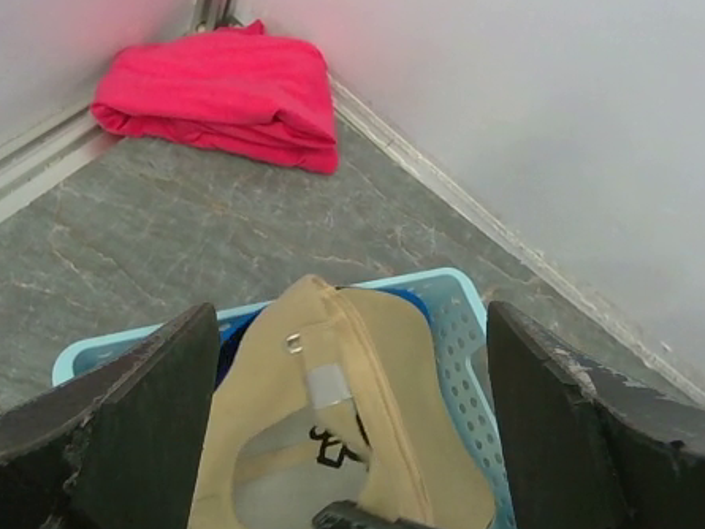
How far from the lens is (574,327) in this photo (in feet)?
2.005

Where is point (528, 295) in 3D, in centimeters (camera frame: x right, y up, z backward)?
(17.3, -3.0, -60.8)

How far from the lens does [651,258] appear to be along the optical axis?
555 millimetres

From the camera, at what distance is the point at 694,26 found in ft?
1.392

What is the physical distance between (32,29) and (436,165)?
377mm

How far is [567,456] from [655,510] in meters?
0.026

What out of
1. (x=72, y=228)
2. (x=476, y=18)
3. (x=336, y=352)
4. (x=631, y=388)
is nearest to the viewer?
(x=631, y=388)

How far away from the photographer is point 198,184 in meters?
0.531

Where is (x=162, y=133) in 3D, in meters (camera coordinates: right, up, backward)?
(-0.164, 0.113, -0.531)

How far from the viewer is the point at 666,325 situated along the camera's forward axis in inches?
23.27

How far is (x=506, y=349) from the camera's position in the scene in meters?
0.127

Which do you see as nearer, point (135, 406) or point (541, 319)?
point (135, 406)

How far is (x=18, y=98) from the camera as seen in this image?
0.507 metres

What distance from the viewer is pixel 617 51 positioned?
1.523 ft

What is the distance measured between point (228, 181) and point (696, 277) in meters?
0.423

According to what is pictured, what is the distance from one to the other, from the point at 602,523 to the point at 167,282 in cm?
43.8

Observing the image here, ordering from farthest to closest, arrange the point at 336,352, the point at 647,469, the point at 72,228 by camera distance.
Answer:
the point at 72,228 > the point at 336,352 > the point at 647,469

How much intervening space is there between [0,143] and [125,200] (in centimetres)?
12.6

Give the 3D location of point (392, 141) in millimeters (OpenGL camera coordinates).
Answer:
(41, 127, -632)

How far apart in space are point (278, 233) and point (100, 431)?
0.460 metres

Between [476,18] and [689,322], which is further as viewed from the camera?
[689,322]

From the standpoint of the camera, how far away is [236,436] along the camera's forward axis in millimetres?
314

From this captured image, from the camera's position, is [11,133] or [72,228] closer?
[72,228]
